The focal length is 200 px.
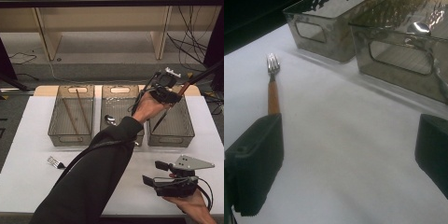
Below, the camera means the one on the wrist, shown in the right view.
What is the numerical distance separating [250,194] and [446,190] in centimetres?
7.4

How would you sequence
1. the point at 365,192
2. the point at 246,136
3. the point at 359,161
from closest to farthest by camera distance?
the point at 246,136
the point at 365,192
the point at 359,161

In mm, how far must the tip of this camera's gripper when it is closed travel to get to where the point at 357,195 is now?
97

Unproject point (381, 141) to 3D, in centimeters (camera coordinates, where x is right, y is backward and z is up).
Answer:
(4.8, -21.6, -3.1)

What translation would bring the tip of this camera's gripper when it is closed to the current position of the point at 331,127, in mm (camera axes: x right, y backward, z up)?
(-11, -133, -12)

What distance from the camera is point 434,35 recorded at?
0.34 metres

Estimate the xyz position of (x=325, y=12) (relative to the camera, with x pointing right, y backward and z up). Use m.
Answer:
(-0.024, -0.447, 0.220)

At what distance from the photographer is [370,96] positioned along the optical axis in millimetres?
269

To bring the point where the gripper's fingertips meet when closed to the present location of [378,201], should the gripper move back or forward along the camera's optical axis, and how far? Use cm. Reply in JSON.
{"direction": "forward", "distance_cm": 6.0}

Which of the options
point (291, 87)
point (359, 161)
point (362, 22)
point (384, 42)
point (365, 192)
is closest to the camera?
point (365, 192)

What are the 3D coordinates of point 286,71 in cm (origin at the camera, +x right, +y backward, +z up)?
(-9.1, -36.8, 7.4)

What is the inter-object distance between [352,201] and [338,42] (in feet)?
0.76

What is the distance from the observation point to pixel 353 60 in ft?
1.12

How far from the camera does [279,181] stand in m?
0.21

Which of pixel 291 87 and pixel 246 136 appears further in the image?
pixel 291 87

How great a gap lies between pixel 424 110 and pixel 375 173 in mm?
95

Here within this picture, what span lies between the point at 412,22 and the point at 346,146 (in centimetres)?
27.6

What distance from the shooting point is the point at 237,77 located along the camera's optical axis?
392 mm

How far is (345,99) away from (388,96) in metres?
0.06

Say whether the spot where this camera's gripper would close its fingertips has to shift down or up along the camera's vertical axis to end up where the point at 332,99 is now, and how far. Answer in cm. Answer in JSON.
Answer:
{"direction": "up", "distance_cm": 2.4}

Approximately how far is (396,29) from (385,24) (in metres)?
0.03

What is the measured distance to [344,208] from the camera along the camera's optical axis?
17.5 cm

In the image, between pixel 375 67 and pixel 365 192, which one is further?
pixel 375 67

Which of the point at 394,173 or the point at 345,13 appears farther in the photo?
the point at 345,13

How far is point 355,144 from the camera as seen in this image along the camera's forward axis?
0.22 metres

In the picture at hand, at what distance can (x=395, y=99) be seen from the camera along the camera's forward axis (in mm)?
255

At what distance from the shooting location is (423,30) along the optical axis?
0.32 meters
